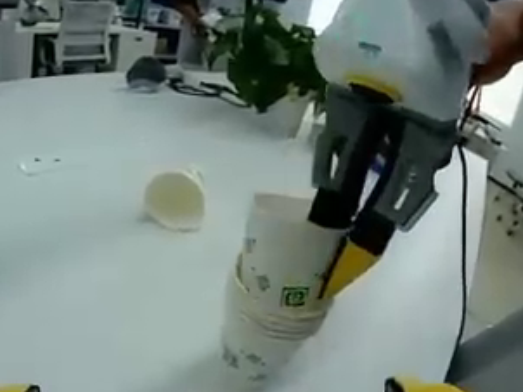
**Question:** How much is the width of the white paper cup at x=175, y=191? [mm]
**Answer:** ~74 millimeters

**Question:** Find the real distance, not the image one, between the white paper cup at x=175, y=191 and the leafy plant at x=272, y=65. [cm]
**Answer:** ~48.3 centimeters

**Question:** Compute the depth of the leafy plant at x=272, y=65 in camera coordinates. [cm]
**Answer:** ~75.9 centimeters

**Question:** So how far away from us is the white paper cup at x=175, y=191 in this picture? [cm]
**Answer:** ~43.1 centimeters

